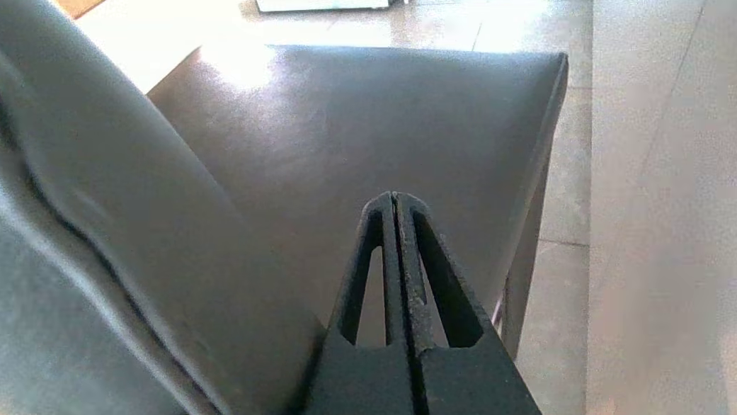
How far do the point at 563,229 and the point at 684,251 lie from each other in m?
0.621

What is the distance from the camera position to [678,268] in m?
0.340

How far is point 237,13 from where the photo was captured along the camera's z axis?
205.3 centimetres

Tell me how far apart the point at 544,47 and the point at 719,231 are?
1349mm

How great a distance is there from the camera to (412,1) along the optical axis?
6.116 ft

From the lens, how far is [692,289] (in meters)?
0.309

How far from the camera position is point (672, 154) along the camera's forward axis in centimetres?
39.5

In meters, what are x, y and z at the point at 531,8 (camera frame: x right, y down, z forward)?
(0.584, -0.715, 1.660)

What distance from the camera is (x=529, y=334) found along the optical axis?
783 millimetres

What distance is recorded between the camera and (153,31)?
6.759 ft

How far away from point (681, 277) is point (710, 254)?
0.056m

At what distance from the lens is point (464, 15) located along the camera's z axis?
171.2cm

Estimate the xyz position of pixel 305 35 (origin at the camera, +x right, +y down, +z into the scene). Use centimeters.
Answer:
(-24.9, -67.4, 180.0)

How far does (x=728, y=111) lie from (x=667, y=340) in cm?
17.1

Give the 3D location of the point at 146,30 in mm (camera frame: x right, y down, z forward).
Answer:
(-1033, -822, 2089)

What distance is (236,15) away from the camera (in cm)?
204.1

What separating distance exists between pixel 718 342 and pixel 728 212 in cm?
7.6
